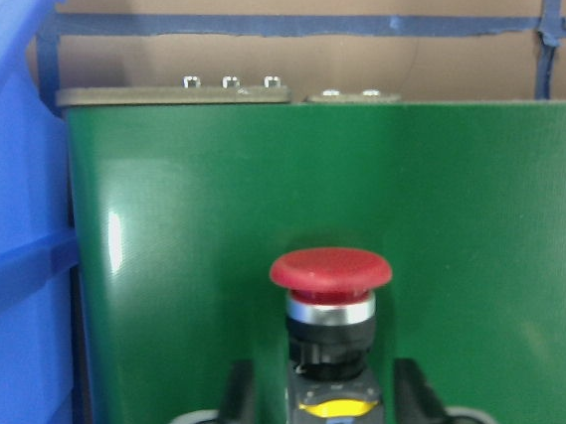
how far away is pixel (162, 370) from the camera in this shot
167 mm.

Pick the farther one: pixel (74, 415) or pixel (139, 176).
Pixel (74, 415).

I'd like the distance from the camera to pixel (99, 183).
158 mm.

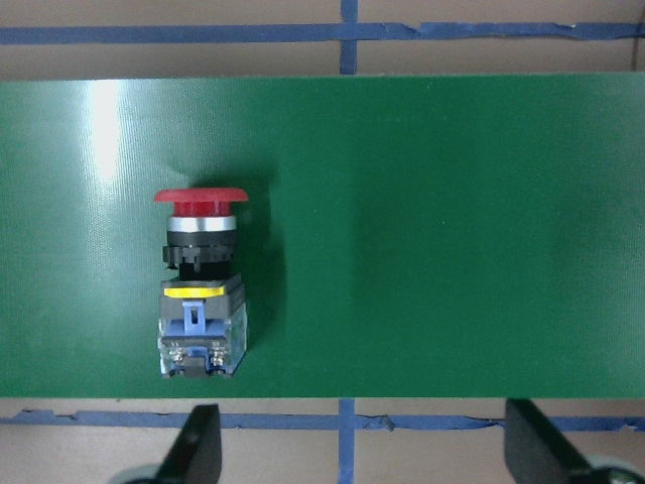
how far away is pixel (291, 155) from the camera in this shot
214 mm.

Pick the farther one: pixel (583, 441) or pixel (51, 389).
Pixel (583, 441).

I'd like the distance from the camera to pixel (291, 386).
223 mm.

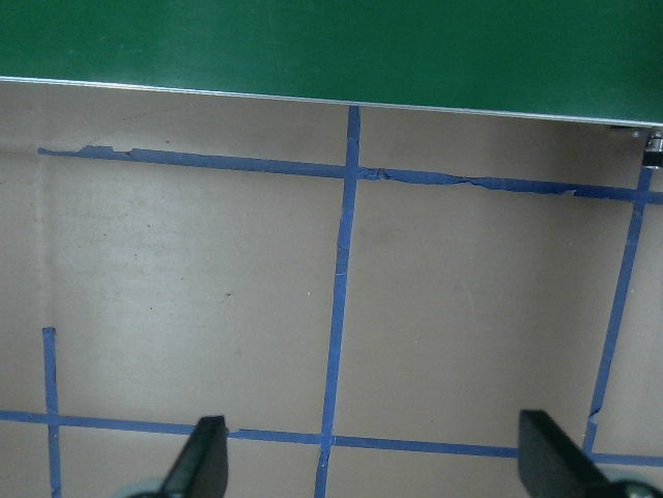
how far away is pixel (489, 220) from the camera in this shot
397 mm.

Pick the farther one: pixel (301, 86) or pixel (443, 234).
Pixel (443, 234).

I'd like the distance from the camera to pixel (469, 445).
439 mm.

